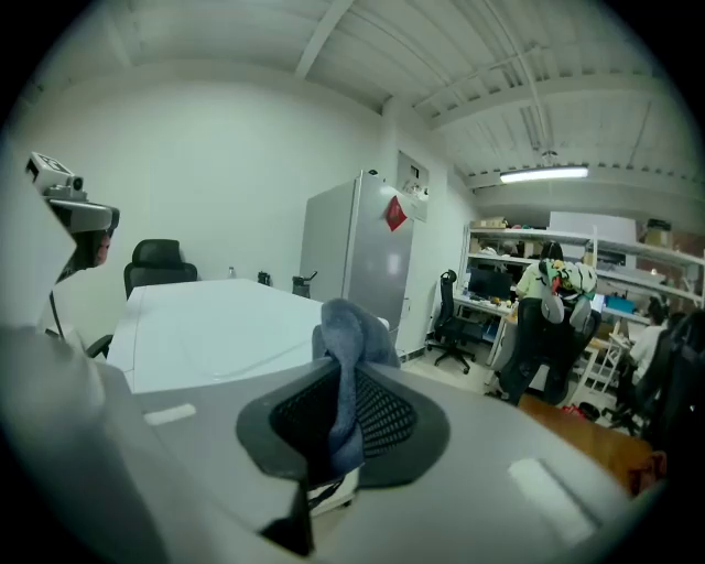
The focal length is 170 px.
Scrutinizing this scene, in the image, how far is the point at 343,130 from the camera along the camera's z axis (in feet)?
3.938

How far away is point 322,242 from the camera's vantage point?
3.054 feet

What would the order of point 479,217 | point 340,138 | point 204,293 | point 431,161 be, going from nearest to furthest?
point 204,293 < point 340,138 < point 431,161 < point 479,217

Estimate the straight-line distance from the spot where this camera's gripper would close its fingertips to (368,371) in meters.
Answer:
0.022

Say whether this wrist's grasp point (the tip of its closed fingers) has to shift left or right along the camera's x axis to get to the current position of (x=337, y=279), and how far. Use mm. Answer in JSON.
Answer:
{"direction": "left", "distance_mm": 60}

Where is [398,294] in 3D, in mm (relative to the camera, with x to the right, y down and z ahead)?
(302, 94, 1040)

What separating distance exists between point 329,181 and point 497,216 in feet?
11.216

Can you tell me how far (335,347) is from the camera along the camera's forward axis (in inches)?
4.18

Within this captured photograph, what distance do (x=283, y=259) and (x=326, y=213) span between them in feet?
1.656

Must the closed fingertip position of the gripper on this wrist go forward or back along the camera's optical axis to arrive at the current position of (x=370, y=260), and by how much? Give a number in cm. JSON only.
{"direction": "forward", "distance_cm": 70.0}

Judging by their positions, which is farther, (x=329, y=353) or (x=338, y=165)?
(x=338, y=165)

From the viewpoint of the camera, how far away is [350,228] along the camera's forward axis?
0.745 meters

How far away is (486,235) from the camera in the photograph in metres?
2.335

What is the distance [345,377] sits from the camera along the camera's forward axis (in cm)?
9.9

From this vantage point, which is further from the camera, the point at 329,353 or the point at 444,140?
the point at 444,140

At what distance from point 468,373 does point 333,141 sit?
275.7 centimetres

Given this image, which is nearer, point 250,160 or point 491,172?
point 250,160

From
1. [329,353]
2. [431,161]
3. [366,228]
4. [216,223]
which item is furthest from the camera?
[431,161]

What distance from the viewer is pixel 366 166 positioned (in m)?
1.385

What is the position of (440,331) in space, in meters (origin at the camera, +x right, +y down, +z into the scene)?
(1.041, 0.597, 1.770)

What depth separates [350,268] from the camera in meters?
0.740

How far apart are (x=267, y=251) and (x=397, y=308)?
0.981m

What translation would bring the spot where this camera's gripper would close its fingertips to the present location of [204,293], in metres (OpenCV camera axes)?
(-0.299, -0.025, 0.174)

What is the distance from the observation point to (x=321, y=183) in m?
1.212

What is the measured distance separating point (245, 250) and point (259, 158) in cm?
67.8

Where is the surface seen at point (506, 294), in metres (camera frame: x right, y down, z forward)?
(2.134, 0.201, 1.798)

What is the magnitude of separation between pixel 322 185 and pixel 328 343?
138.7cm
